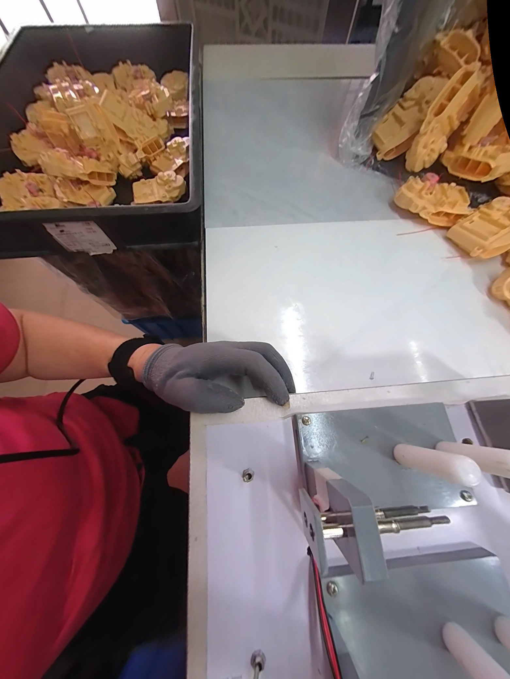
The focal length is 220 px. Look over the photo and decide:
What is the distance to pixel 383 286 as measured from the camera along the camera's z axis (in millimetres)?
300

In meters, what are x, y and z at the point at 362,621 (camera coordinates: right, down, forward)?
(0.066, 0.172, 0.131)

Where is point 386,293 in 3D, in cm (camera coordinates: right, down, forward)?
(18.2, -6.3, 29.8)

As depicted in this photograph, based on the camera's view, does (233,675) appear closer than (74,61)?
Yes

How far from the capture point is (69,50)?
0.481m

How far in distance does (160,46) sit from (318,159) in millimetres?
541

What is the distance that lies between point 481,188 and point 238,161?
39.3cm

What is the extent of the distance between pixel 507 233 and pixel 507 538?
355mm

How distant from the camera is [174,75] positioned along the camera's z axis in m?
0.501

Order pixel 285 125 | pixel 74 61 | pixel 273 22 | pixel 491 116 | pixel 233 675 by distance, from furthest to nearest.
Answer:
pixel 273 22 → pixel 74 61 → pixel 285 125 → pixel 491 116 → pixel 233 675

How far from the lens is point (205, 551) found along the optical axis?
147mm

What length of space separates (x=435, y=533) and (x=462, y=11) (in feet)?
2.142

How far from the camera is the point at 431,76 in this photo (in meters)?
0.310

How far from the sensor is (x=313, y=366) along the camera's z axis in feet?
0.863

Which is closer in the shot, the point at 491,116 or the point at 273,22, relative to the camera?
the point at 491,116

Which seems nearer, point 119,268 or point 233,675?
point 233,675

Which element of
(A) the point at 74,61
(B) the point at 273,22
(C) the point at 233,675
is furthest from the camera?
(B) the point at 273,22

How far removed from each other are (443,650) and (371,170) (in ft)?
1.782

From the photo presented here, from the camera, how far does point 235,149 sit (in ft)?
1.230

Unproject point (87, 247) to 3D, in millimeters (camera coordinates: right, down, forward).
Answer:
(-287, -157, 370)

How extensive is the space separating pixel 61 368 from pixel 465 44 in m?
0.664

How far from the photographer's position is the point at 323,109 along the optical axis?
0.428 metres

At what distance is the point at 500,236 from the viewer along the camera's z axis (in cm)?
29.0
